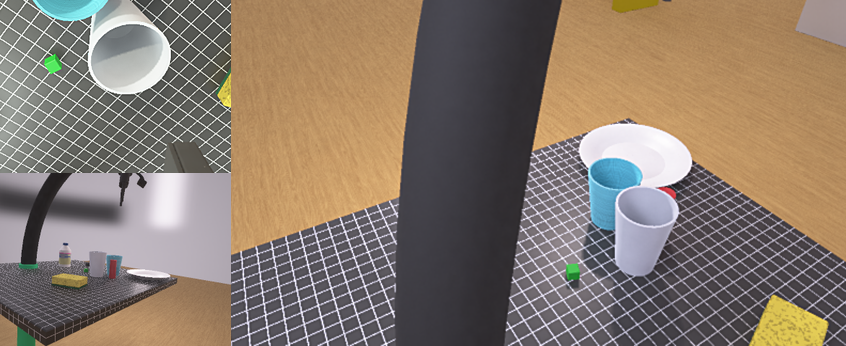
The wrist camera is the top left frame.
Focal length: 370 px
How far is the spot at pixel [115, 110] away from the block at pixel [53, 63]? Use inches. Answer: 5in or so.
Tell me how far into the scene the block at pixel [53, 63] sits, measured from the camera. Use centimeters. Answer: That's 49cm.
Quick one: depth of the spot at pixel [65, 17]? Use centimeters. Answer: About 37cm.
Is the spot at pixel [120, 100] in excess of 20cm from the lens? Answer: yes
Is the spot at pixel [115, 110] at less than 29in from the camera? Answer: yes
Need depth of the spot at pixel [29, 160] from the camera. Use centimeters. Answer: The camera is 59cm from the spot at pixel [29, 160].
